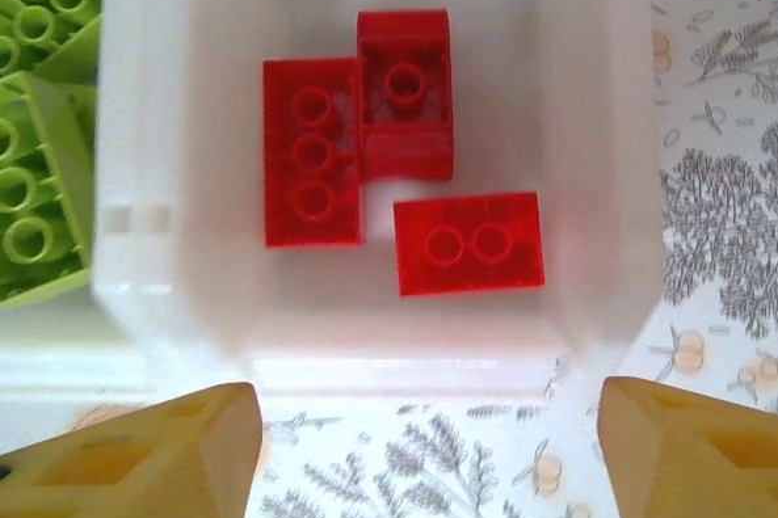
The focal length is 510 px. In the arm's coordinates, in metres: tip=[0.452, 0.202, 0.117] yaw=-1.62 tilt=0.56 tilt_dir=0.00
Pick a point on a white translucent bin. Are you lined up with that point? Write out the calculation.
White translucent bin: pixel (604, 159)
Spot straight below the gripper: (433, 356)
Offset right in the picture ≈ 0.043 m
Offset up in the picture ≈ 0.051 m
Picture right, in the arm's axes = (cos(yaw), sin(yaw)) = (cos(-1.62), sin(-1.62)) = (-0.049, -0.999)
Picture up, in the arm's axes = (-sin(yaw), cos(yaw)) = (0.999, -0.049)
Move = offset right × picture right + offset up × picture up = 0.043 × (-0.049, -0.999) + 0.051 × (0.999, -0.049) = (0.049, -0.045) m
Target = tip + move = (0.452, 0.202) + (0.049, -0.045) = (0.501, 0.157) m
Length of the move = √(0.049² + (-0.045)²) = 0.067 m
Lined up (within 0.02 m)? 0.067 ≥ 0.02, so no
